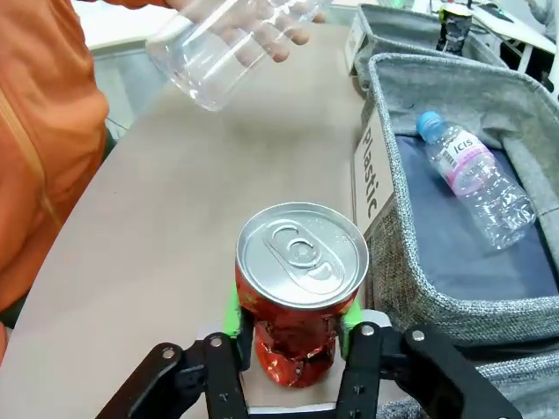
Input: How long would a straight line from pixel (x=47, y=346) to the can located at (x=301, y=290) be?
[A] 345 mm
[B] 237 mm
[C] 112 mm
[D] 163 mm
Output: B
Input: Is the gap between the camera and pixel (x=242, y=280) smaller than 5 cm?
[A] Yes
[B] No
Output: B
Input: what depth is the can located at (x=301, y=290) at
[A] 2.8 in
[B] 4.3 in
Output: B
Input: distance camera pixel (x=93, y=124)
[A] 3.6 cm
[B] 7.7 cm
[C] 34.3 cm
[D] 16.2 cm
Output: C
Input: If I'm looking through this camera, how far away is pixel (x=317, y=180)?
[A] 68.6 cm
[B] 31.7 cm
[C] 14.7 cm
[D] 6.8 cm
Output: B
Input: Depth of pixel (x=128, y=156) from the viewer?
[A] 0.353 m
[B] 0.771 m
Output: A
